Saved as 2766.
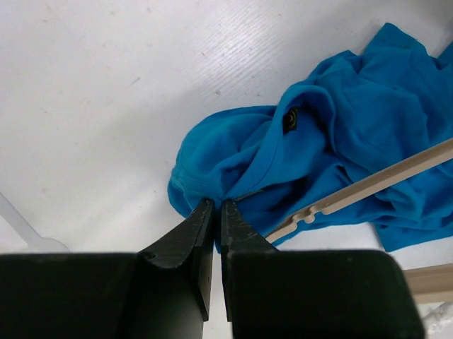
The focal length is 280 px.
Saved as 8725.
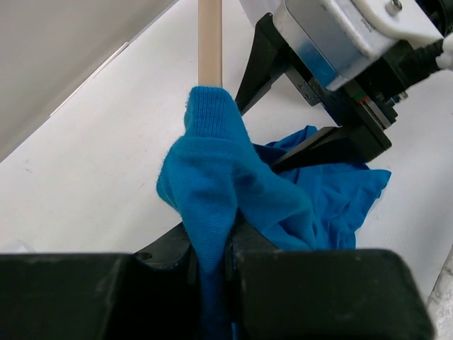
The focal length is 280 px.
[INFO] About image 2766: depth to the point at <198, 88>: 28.3 cm
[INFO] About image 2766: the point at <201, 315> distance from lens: 8.6 cm
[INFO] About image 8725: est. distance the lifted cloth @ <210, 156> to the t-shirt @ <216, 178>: 0.7 cm
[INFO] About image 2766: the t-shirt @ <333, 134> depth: 23.6 cm
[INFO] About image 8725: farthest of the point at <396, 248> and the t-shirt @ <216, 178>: the point at <396, 248>
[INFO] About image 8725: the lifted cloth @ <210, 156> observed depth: 9.0 cm
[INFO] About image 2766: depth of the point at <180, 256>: 7.2 cm
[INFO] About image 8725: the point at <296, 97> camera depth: 50.3 cm
